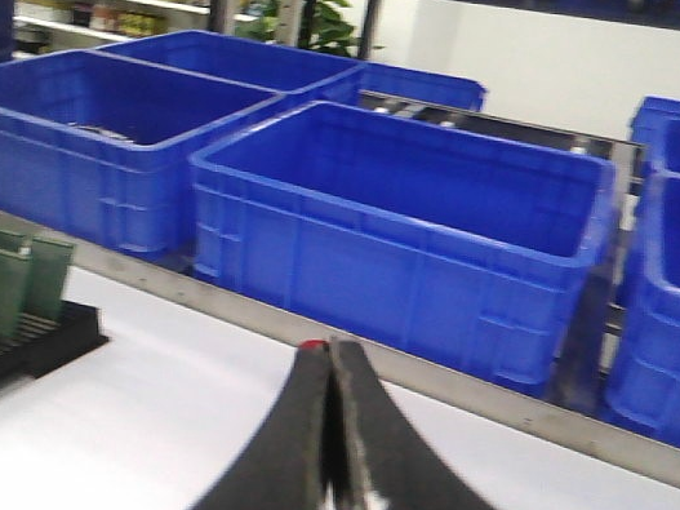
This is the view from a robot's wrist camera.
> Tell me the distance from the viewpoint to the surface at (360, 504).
That's 7.2cm.
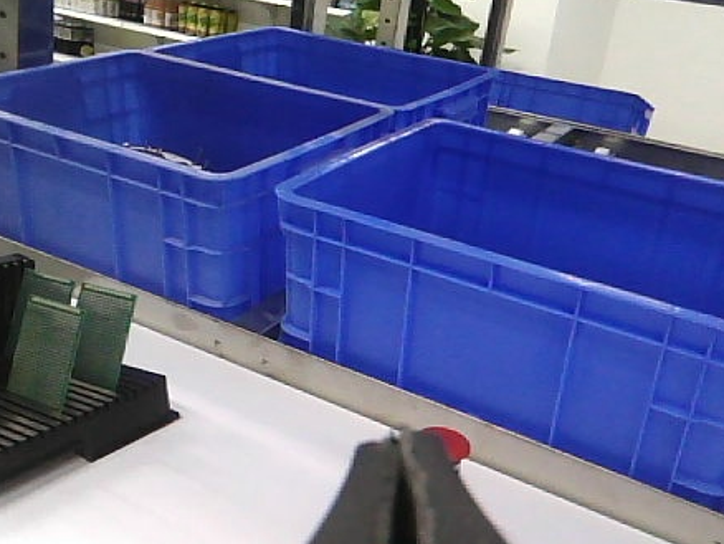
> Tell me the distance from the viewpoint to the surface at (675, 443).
That's 59.0cm.
